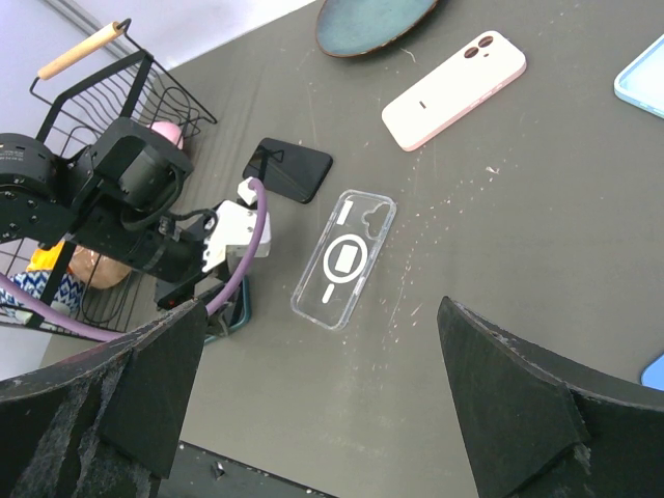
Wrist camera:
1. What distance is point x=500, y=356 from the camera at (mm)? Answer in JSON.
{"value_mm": 96}
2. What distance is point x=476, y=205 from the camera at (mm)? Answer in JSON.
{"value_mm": 384}
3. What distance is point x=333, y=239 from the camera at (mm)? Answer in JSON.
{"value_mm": 465}
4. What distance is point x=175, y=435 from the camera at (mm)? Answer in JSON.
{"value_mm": 119}
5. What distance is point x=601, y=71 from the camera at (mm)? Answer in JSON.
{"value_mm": 367}
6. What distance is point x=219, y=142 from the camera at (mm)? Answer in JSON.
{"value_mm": 681}
